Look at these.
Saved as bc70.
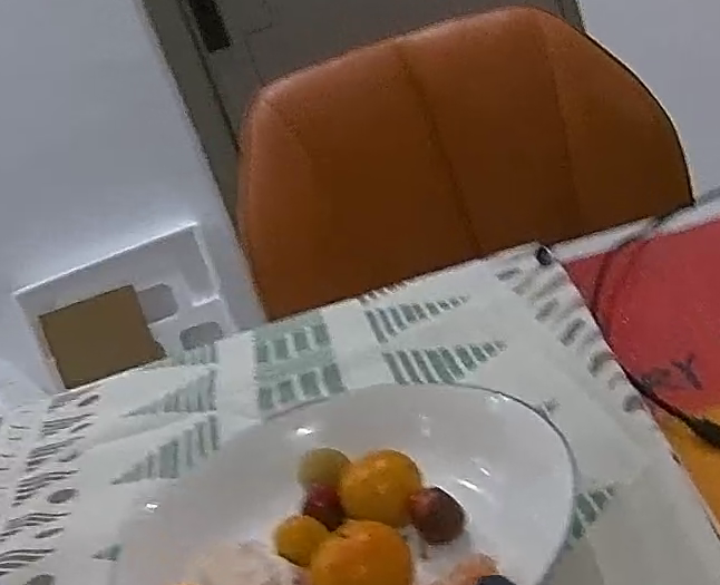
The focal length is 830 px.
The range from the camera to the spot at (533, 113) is eighty-six centimetres.
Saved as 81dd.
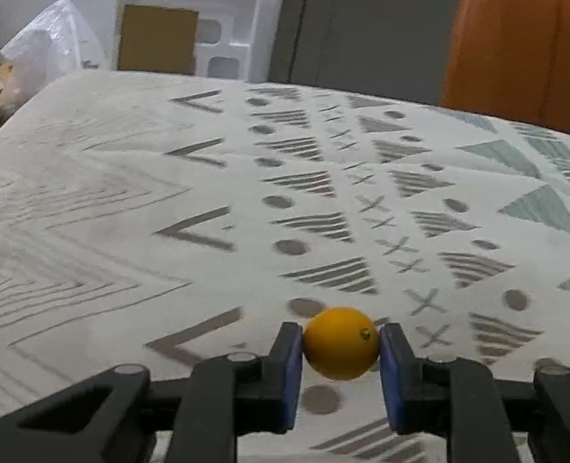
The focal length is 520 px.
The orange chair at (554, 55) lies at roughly seventy-two centimetres from the camera.
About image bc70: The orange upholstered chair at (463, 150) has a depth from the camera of eighty-eight centimetres.
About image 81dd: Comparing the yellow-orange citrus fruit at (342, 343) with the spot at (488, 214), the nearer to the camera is the yellow-orange citrus fruit at (342, 343).
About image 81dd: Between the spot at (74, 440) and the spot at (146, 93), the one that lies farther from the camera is the spot at (146, 93).
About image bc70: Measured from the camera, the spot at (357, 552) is thirty-one centimetres away.
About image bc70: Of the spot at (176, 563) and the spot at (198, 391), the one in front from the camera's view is the spot at (176, 563).
